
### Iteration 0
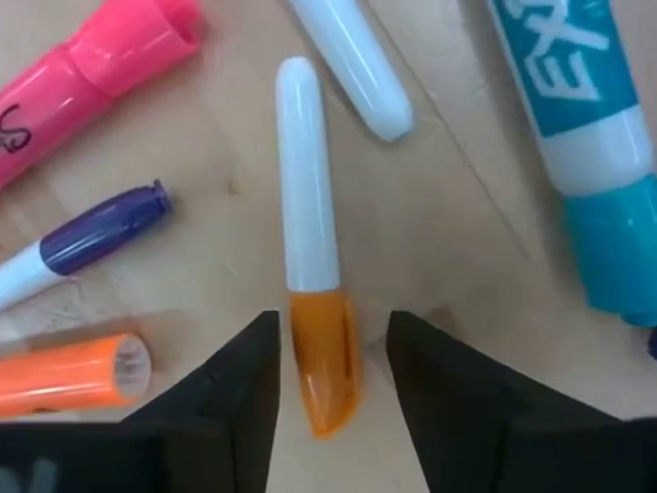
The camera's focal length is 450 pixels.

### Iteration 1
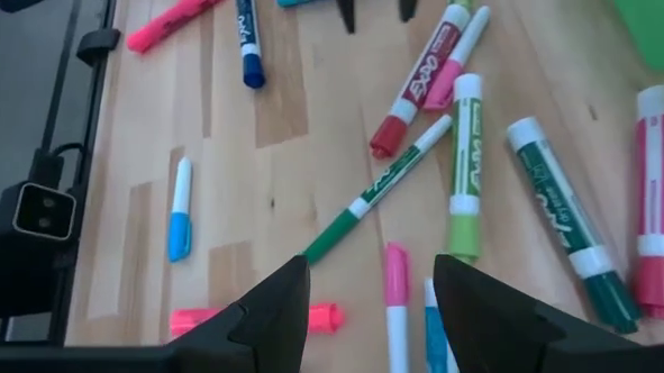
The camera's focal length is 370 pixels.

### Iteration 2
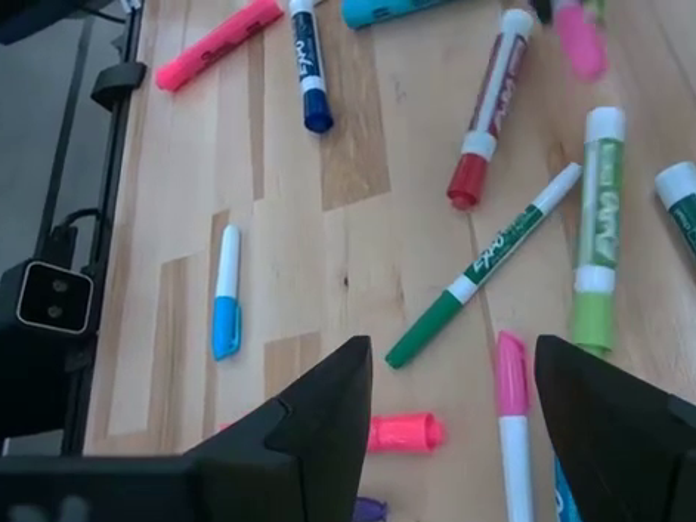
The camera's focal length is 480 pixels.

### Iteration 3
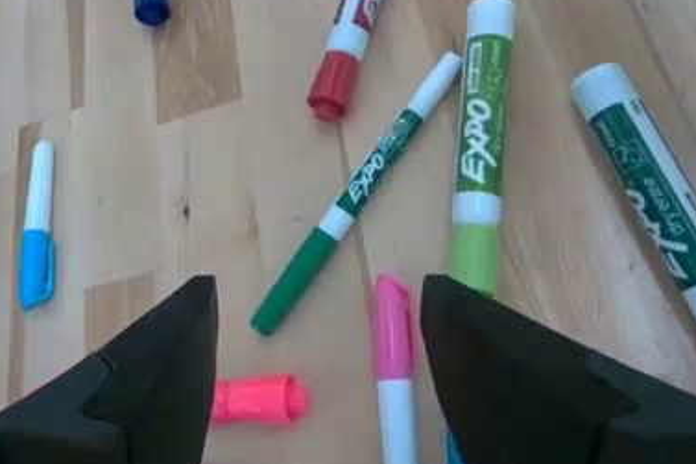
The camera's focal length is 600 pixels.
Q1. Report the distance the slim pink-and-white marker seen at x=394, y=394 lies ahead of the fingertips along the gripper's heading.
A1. 7.1 cm forward.

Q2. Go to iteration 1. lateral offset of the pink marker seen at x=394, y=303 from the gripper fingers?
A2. Looks like 2.2 cm to the right.

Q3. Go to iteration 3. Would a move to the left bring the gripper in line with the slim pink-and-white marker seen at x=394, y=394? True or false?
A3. false

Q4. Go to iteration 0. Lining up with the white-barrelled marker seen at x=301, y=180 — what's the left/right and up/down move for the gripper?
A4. Slide 0.9 cm to the left and 3.7 cm up.

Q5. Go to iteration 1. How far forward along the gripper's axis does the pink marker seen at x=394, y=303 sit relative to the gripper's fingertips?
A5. Something like 7.8 cm.

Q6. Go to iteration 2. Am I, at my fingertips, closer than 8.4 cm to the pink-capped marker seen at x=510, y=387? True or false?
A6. false

